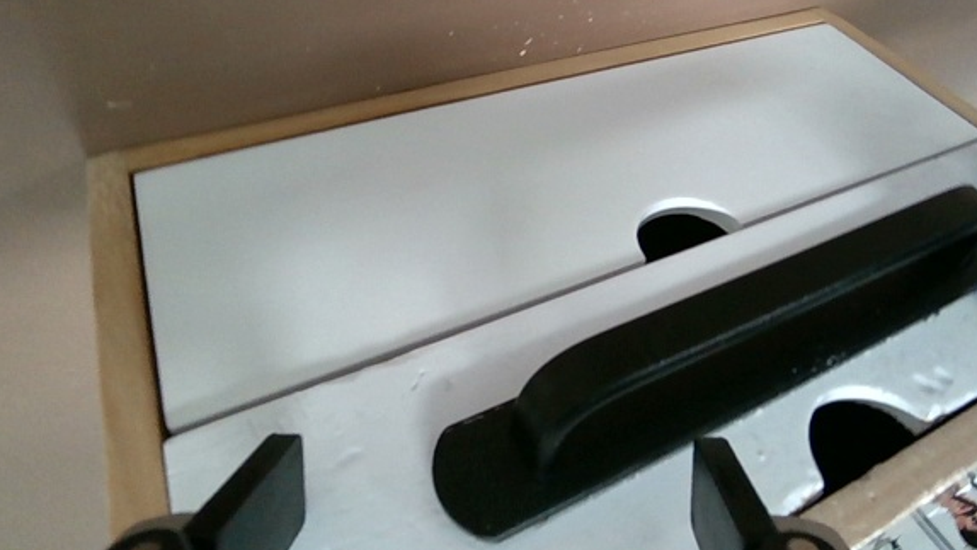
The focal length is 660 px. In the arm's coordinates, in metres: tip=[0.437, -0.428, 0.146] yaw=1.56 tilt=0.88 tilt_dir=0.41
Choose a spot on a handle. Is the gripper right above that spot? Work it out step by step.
Handle: pixel (742, 331)
Spot straight below the gripper: (333, 98)
Gap right in the image ≈ 0.072 m
Gap up in the image ≈ 0.004 m
Image right, in the arm's axes = (cos(yaw), sin(yaw)) = (cos(1.56), sin(1.56)) = (0.011, 1.000)
Image up, in the arm's axes = (-sin(yaw), cos(yaw)) = (-1.000, 0.011)
Move = gap right × image right + gap up × image up = 0.072 × (0.011, 1.000) + 0.004 × (-1.000, 0.011) = (-0.003, 0.072) m
Goal = tip + move = (0.437, -0.428) + (-0.003, 0.072) = (0.434, -0.356) m
Distance to move = √((-0.003)² + 0.072²) = 0.072 m
Lined up (within 0.02 m)? 0.072 ≥ 0.02, so no
